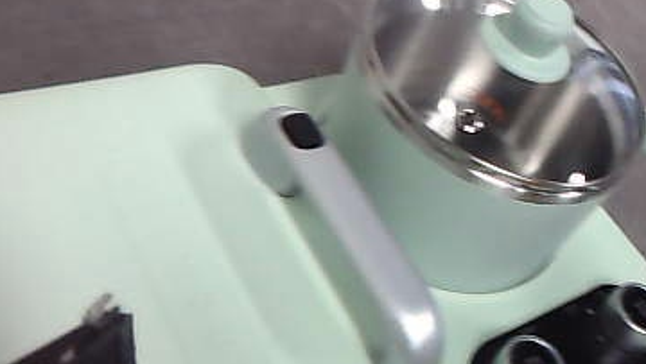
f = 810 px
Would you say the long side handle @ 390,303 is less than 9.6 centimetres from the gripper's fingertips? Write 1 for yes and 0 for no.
0
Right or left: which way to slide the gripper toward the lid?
right
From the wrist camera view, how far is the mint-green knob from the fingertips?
approximately 28.1 centimetres
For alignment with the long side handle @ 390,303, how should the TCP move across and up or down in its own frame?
left: 1.9 centimetres / down: 10.3 centimetres
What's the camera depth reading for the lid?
approximately 40.3 centimetres
